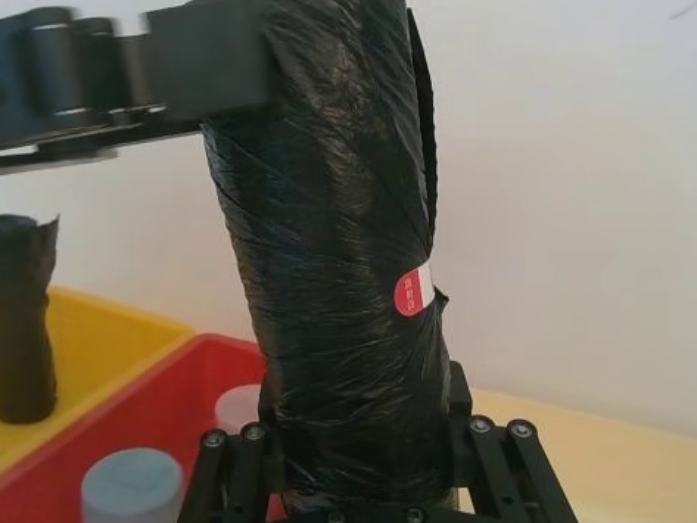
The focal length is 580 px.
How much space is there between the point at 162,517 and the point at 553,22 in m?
0.384

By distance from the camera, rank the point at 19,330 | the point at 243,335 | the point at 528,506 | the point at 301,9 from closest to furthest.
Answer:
1. the point at 301,9
2. the point at 528,506
3. the point at 19,330
4. the point at 243,335

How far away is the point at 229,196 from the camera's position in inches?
5.25

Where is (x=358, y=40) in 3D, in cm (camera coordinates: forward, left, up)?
(11.6, -0.2, 4.5)

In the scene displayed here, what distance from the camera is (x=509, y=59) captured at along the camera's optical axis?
0.408 meters

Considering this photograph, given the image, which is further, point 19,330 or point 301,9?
point 19,330

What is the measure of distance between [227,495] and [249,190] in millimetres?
73

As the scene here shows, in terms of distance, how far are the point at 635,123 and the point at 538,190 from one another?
0.255ft

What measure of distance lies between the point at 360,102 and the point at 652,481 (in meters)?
0.400

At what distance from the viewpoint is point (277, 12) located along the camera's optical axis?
0.360 ft

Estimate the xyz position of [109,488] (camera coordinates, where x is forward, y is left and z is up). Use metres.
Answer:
(0.289, 0.120, -0.114)

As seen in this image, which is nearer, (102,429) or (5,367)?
(102,429)

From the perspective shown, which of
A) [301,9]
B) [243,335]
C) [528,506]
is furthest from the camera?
[243,335]

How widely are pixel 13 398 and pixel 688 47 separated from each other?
0.545 m

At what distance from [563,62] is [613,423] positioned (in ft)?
0.852

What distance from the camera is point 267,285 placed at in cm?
13.9

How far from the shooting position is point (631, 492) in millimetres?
409

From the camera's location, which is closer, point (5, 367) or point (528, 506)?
point (528, 506)

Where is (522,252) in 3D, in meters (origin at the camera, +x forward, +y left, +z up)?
(0.447, -0.133, 0.007)

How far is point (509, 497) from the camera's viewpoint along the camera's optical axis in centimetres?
13.4

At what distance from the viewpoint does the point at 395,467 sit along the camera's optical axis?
0.147 metres

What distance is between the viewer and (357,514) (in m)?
0.116

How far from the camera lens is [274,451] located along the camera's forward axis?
14.9cm
